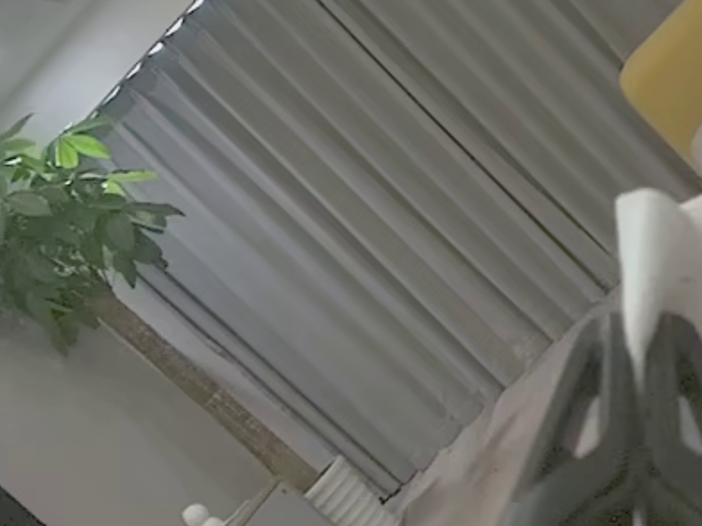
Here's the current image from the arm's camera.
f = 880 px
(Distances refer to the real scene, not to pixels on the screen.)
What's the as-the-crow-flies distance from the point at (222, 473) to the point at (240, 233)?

1.06 meters

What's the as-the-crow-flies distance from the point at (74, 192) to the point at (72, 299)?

0.39 meters

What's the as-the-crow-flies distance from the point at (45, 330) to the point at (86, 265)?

0.29 meters

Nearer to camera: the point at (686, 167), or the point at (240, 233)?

the point at (686, 167)

